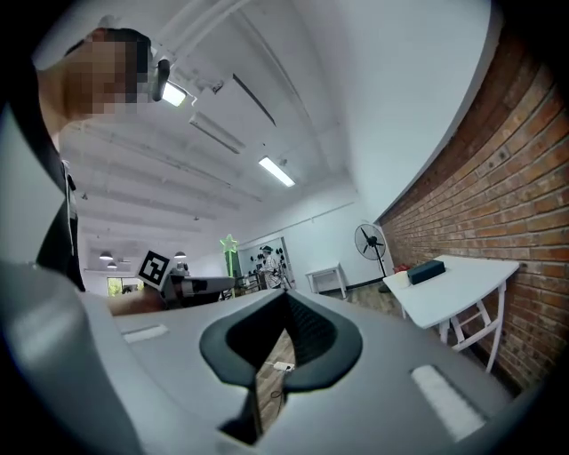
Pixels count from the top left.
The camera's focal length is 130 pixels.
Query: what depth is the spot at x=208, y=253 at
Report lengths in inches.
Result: 229.6 in
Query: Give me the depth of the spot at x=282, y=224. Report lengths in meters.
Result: 4.212 m
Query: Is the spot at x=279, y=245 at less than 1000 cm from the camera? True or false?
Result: true
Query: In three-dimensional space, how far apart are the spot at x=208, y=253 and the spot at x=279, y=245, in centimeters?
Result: 394.2 cm
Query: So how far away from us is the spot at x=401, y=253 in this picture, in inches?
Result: 72.6 in
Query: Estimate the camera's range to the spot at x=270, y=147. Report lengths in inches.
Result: 99.3 in
